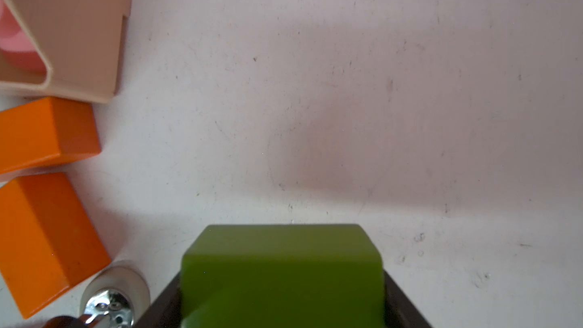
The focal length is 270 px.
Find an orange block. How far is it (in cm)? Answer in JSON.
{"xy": [43, 242], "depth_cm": 13.4}
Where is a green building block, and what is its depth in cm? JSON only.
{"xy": [282, 288], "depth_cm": 7.9}
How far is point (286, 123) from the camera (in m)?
0.163
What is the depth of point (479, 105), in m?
0.162
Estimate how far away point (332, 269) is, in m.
0.079
